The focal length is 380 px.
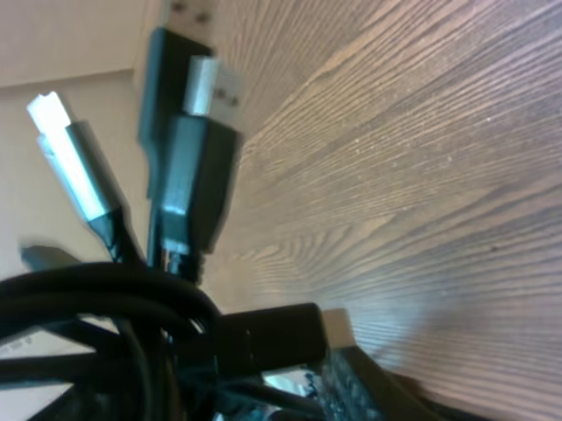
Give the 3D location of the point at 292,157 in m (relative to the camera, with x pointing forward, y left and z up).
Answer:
(0.484, -0.013, 0.067)

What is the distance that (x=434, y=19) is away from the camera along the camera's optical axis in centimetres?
28.1

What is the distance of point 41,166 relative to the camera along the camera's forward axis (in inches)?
34.25

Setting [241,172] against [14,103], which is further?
[14,103]

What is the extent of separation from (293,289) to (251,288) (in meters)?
0.171

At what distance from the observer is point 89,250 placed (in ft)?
2.961

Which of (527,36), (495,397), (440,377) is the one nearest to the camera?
(527,36)

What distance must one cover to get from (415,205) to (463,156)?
0.218ft

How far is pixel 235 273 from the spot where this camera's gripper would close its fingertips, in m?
0.712

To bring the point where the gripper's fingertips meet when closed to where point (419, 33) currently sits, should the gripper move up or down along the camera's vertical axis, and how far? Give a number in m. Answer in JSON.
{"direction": "up", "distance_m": 0.168}

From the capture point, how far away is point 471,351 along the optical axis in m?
0.353

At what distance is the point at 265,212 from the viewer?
0.594 metres

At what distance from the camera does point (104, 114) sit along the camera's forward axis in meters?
0.973

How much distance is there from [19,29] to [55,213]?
408mm

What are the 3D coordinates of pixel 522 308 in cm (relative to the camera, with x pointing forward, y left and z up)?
(30.1, -18.0, -7.3)

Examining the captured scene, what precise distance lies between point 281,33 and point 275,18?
0.060ft

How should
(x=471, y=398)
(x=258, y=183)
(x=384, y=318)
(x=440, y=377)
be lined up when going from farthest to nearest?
(x=258, y=183) > (x=384, y=318) > (x=440, y=377) > (x=471, y=398)

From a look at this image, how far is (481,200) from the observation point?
299 mm

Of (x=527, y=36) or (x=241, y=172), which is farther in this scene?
(x=241, y=172)

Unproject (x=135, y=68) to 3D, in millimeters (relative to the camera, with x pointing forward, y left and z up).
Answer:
(970, 386, 377)

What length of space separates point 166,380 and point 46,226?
947 mm

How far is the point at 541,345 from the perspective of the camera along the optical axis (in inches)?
11.74

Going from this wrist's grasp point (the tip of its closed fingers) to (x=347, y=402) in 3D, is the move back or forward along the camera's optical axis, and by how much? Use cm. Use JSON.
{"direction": "back", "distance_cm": 2.1}

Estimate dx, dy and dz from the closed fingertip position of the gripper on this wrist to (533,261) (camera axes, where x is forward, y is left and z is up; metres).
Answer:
(0.188, -0.185, -0.002)

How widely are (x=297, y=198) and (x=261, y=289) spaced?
0.266 metres

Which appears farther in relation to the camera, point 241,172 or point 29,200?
point 29,200

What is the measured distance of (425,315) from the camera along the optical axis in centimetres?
38.4
